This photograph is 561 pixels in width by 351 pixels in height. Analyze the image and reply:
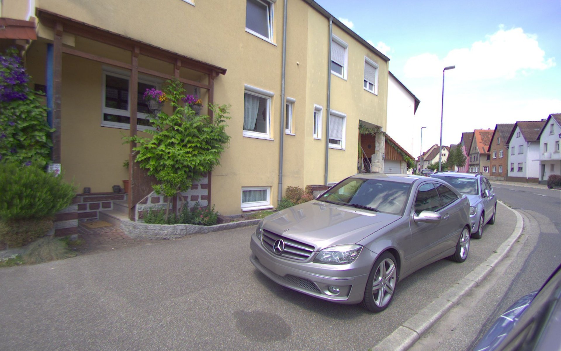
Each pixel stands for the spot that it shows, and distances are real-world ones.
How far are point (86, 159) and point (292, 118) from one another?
5796 millimetres

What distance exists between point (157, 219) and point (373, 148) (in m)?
12.5

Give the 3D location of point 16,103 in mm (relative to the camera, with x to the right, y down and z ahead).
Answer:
(-3906, -993, 4355)

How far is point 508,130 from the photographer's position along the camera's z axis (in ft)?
177

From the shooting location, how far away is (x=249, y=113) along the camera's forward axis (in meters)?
8.39

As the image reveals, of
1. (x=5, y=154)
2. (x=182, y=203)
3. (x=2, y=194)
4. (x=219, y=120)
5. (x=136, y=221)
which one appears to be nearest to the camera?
(x=2, y=194)

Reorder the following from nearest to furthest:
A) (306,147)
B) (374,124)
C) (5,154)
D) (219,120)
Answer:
(5,154), (219,120), (306,147), (374,124)

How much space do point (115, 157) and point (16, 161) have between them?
8.09 feet

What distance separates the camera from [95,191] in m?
6.53

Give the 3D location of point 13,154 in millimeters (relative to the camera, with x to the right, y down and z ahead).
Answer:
(-3930, -250, 4320)

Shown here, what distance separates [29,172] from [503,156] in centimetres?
6774

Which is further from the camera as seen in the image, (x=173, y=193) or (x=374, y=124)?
(x=374, y=124)

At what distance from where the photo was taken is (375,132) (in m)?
15.4

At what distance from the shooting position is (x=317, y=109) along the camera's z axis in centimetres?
1049

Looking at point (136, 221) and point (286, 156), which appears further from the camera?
point (286, 156)

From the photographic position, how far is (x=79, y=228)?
5503 mm

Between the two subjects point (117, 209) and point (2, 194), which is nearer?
point (2, 194)

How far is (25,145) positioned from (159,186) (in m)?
2.03

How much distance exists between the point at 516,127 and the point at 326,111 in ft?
178

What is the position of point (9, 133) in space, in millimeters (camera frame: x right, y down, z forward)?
(-3961, -548, 4298)

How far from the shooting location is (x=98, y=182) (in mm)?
6547

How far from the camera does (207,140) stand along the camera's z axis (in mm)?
6369

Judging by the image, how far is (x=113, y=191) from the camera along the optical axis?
670 centimetres
